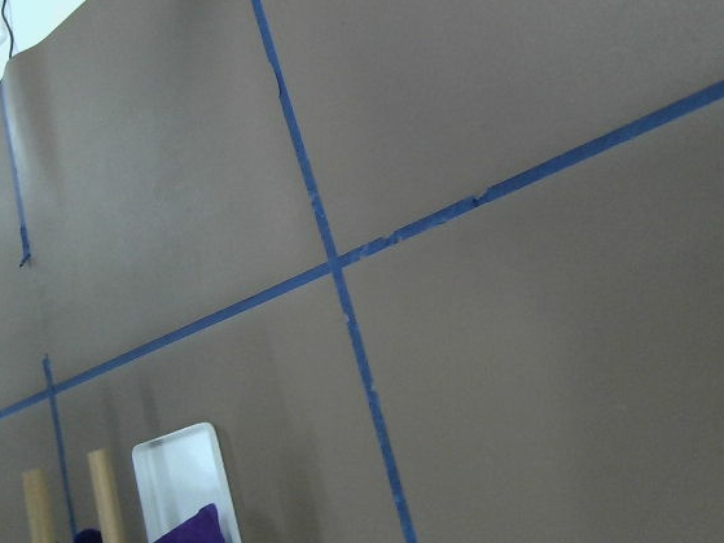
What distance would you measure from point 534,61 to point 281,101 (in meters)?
0.222

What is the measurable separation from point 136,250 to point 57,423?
0.745 ft

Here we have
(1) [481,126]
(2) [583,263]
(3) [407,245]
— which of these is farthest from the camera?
(3) [407,245]

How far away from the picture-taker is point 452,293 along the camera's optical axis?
1.432ft

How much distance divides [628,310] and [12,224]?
70.1cm

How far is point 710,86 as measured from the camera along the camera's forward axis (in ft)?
1.165

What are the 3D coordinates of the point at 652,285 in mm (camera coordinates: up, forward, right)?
(-9, 369, 180)

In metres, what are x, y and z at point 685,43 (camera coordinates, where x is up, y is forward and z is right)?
(0.140, 0.362, 0.199)

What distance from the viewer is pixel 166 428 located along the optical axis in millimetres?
585

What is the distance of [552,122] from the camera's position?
1.324ft

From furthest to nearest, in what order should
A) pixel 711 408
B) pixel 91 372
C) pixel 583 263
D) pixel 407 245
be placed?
1. pixel 91 372
2. pixel 407 245
3. pixel 583 263
4. pixel 711 408

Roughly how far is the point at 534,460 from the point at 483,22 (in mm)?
310

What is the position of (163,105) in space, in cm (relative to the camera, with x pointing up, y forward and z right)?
(16.7, 60.3, -20.0)

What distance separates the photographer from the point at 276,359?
0.519 m

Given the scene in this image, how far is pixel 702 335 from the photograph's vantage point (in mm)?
353

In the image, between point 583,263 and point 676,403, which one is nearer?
point 676,403

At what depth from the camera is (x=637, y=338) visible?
0.372 meters

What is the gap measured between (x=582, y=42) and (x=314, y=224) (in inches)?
9.63

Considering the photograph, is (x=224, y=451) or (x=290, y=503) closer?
(x=290, y=503)

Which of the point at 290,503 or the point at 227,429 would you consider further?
the point at 227,429

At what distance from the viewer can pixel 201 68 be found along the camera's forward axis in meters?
0.578

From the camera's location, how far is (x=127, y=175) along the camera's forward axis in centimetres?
62.9

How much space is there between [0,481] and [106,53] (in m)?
0.521
